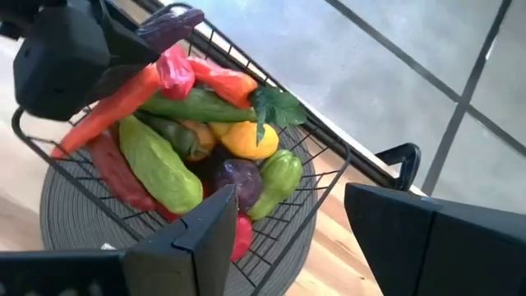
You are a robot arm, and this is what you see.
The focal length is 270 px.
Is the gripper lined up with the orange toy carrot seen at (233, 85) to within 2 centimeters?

no

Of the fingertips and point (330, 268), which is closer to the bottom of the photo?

point (330, 268)

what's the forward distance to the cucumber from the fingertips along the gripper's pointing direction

about 23.1 centimeters

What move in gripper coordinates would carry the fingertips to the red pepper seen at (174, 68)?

11.5 centimeters left; 3.6 centimeters up; 21.2 centimeters forward

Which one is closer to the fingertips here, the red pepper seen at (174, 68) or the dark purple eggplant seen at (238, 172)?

the dark purple eggplant

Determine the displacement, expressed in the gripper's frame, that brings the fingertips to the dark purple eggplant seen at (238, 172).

4.5 centimeters left; 7.9 centimeters down; 18.6 centimeters forward

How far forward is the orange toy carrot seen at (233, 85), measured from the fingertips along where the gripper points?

about 22.2 centimeters

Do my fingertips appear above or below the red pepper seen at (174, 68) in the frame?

below

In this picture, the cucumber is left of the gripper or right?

left

